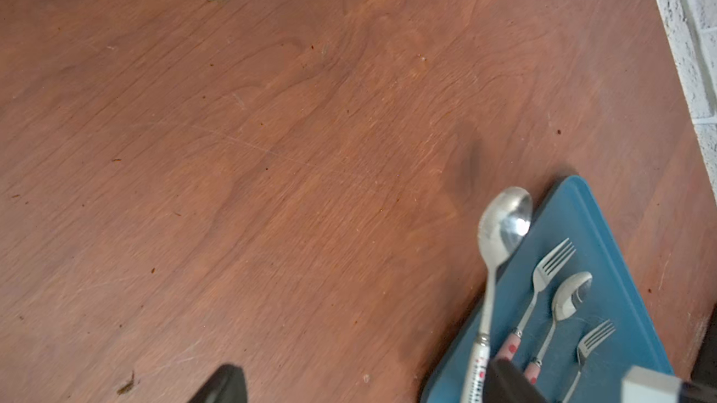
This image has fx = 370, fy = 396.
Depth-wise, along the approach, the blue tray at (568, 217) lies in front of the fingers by 25.2 centimetres.
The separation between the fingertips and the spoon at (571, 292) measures 33.1 centimetres.
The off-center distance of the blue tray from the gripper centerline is 20.5 centimetres right.
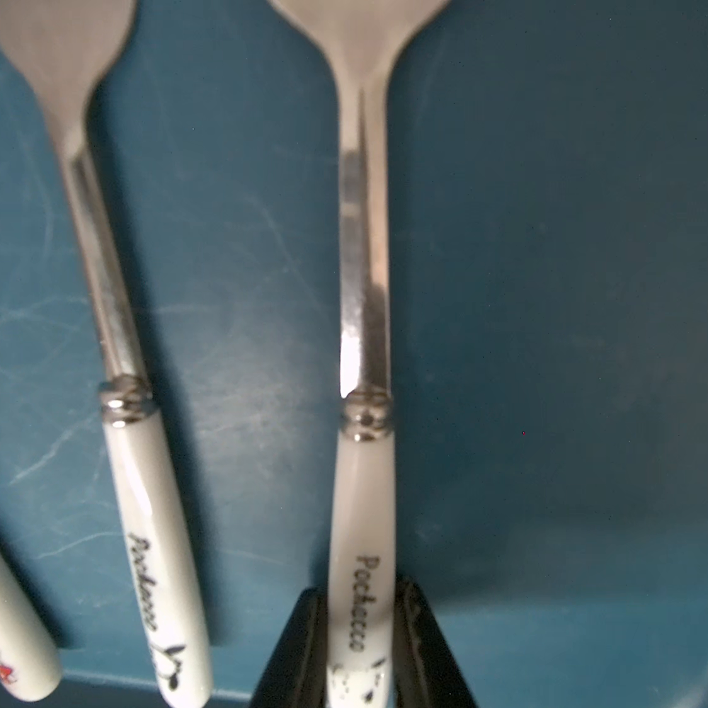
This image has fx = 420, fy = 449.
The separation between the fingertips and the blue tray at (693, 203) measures 9.2 centimetres.
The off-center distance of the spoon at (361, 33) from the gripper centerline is 0.1 centimetres left.
